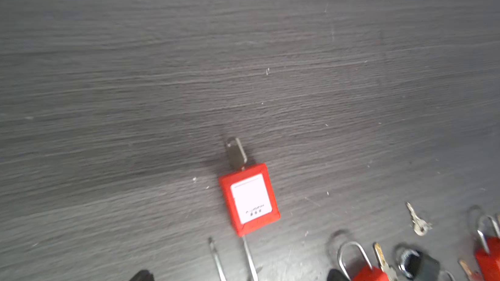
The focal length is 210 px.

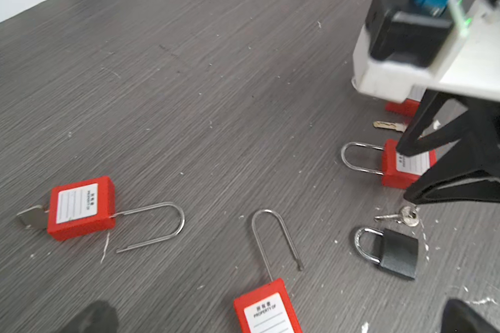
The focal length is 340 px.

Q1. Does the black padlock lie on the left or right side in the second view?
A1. Right.

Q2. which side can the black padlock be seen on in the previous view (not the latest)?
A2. Right.

